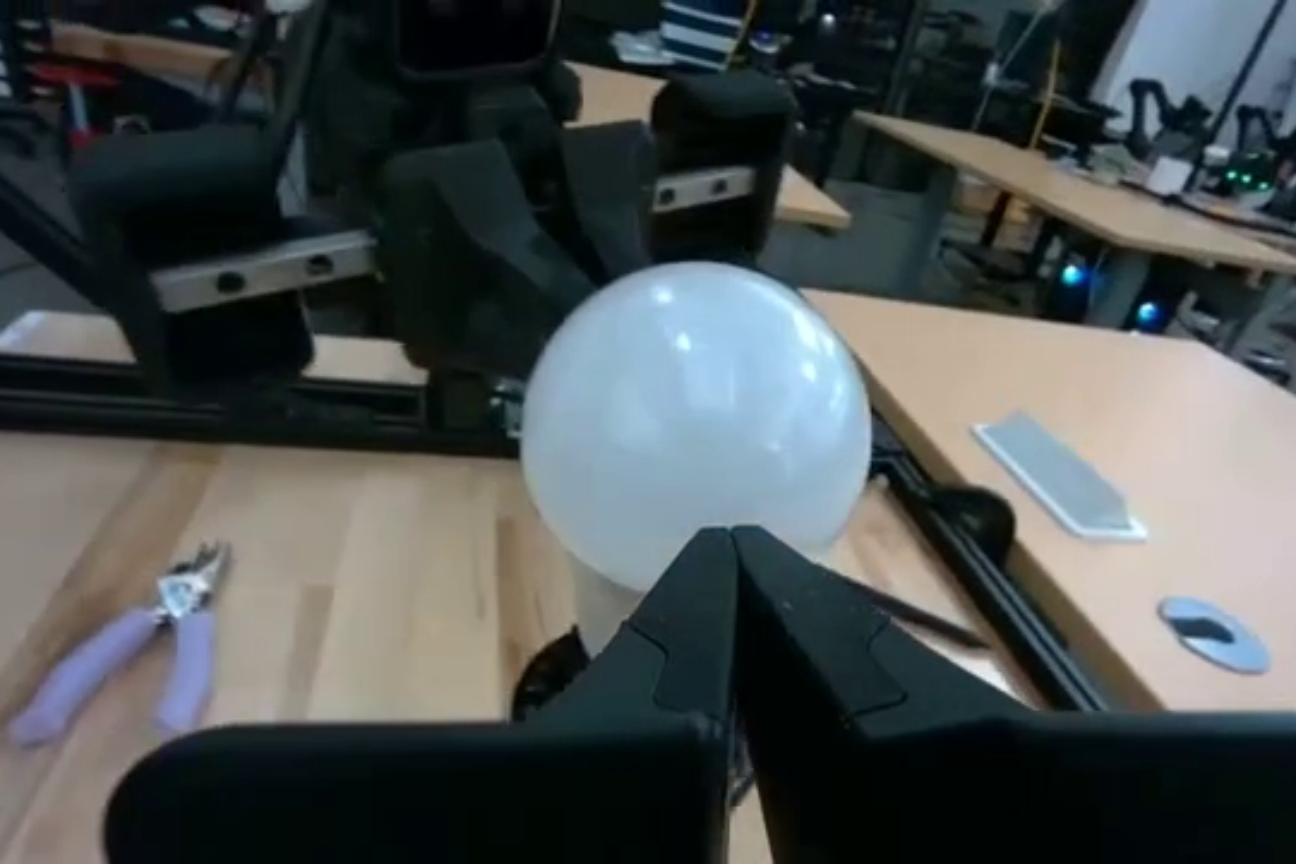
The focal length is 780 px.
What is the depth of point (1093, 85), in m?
4.436
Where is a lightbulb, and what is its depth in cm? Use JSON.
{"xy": [697, 411], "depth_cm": 12.3}
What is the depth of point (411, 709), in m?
0.384
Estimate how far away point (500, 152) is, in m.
0.184
